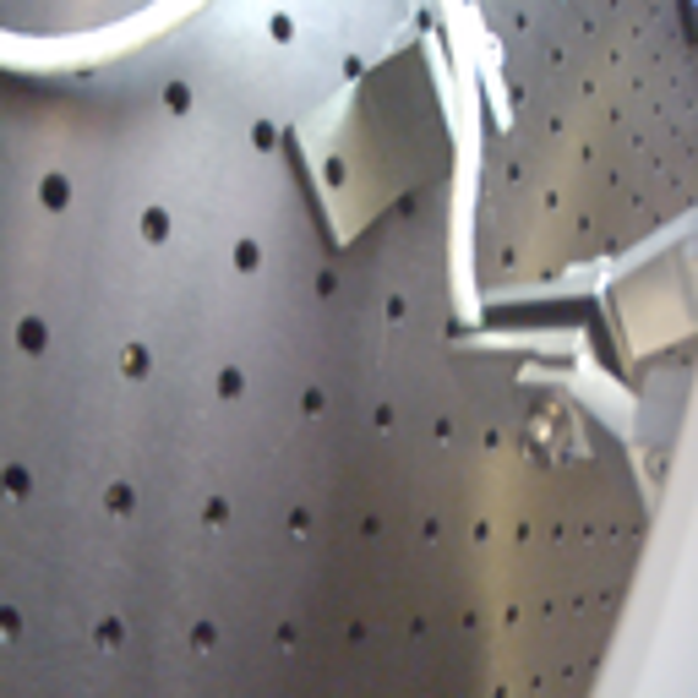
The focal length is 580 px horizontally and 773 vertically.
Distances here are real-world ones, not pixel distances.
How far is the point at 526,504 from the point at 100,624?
150mm

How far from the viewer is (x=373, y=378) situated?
0.165m

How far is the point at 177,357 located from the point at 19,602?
0.187 ft

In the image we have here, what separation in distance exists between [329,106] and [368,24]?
0.029 meters

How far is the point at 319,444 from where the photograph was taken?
0.506 ft

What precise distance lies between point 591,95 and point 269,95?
0.528 ft

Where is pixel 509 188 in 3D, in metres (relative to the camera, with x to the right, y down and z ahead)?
(0.056, -0.045, 0.199)

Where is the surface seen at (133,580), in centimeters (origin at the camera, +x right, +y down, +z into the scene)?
(-5.2, 4.0, 12.4)

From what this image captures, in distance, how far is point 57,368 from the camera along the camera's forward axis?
0.114 meters

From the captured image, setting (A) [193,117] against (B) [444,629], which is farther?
(B) [444,629]

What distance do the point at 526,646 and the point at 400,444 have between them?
3.75 inches

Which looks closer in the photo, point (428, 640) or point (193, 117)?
point (193, 117)

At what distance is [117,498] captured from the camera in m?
0.142

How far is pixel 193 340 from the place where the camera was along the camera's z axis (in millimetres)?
133

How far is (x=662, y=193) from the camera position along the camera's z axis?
0.276 metres

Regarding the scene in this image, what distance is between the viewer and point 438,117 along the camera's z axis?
142 millimetres

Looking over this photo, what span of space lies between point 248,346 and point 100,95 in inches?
2.31

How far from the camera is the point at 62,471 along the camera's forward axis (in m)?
0.115

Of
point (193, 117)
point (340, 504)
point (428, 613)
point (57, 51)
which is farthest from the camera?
point (428, 613)

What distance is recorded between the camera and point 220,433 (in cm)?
13.8

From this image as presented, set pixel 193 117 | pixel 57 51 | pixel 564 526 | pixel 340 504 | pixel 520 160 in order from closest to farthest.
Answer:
pixel 57 51, pixel 193 117, pixel 340 504, pixel 520 160, pixel 564 526

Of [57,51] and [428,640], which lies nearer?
[57,51]

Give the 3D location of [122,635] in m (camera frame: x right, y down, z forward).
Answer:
(-0.056, 0.051, 0.124)
